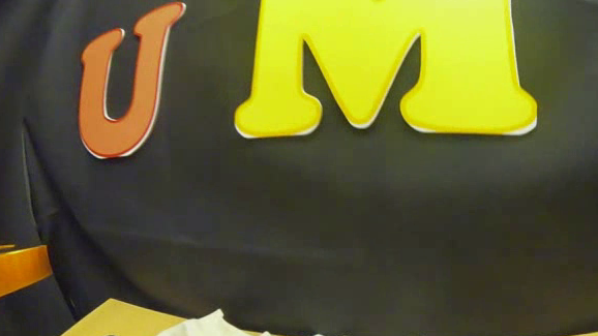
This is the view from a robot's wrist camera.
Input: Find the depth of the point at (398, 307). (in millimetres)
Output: 399 mm
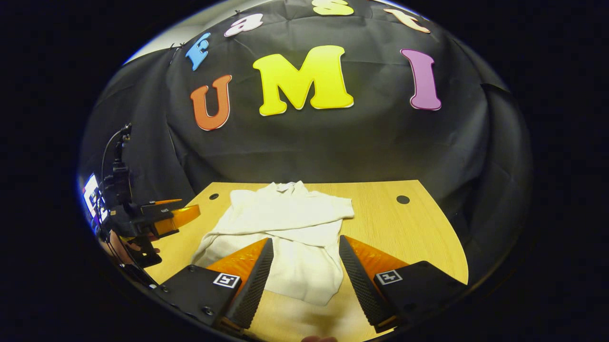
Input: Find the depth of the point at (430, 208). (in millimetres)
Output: 400 mm
